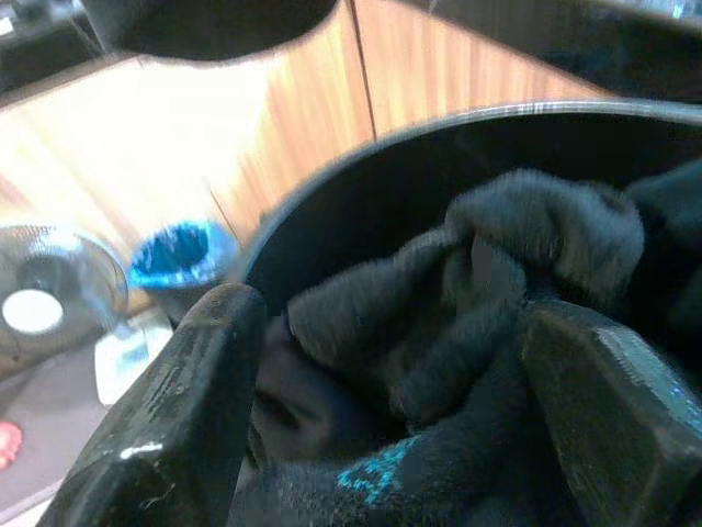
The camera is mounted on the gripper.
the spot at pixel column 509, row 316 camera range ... 10.7 centimetres.
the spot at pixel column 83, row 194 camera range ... 92.6 centimetres.
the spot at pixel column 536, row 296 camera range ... 11.3 centimetres.
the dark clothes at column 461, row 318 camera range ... 11.7 centimetres.
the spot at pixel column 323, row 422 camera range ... 13.4 centimetres.
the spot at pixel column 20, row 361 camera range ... 106.8 centimetres.
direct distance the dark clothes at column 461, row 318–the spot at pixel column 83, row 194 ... 101.5 centimetres.
